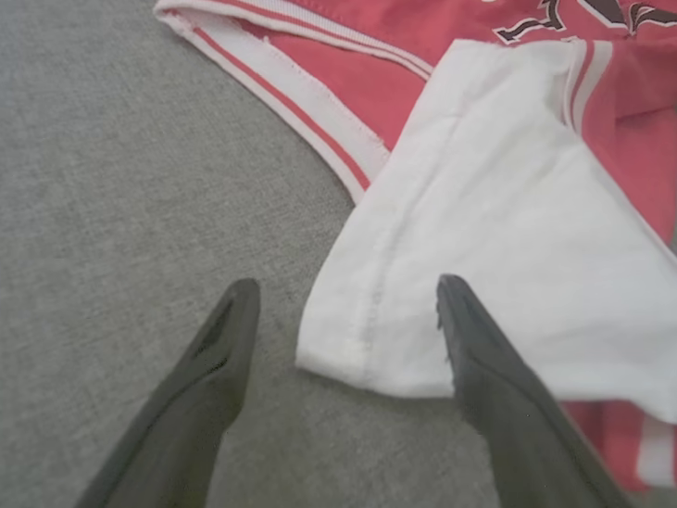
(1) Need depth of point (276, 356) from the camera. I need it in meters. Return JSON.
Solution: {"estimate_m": 0.112}
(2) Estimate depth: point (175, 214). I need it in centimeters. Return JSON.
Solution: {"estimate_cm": 12.4}
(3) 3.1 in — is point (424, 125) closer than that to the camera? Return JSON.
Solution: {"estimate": false}
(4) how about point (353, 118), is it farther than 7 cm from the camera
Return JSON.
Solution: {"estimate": true}
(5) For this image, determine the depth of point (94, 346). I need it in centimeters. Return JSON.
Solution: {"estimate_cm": 10.1}
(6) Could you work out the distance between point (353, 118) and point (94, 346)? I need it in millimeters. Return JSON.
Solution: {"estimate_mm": 106}
